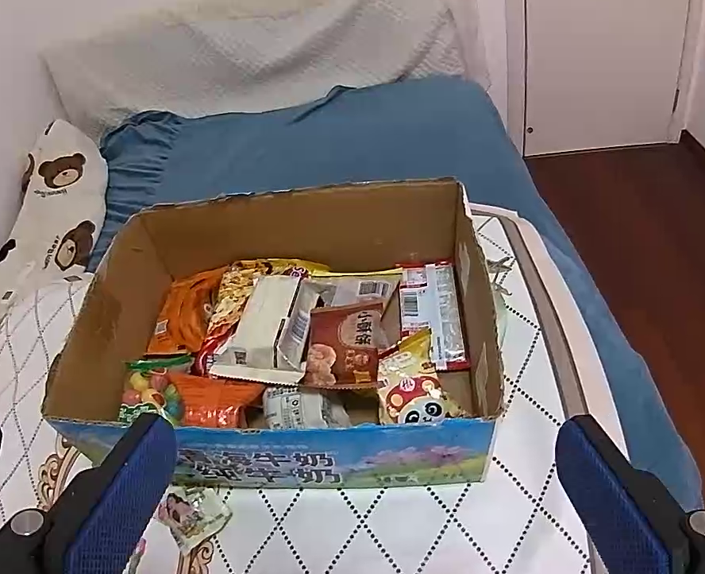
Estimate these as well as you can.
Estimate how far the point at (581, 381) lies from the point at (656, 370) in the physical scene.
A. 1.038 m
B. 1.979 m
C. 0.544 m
A. 1.038 m
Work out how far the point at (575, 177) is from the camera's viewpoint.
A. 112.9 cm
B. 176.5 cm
B. 176.5 cm
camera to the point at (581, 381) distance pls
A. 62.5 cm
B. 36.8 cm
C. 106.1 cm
B. 36.8 cm
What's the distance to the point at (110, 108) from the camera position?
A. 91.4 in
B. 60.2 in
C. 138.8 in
B. 60.2 in
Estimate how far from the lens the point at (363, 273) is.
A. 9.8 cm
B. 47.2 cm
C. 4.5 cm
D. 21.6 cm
B. 47.2 cm
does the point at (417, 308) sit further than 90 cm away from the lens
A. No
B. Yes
A. No
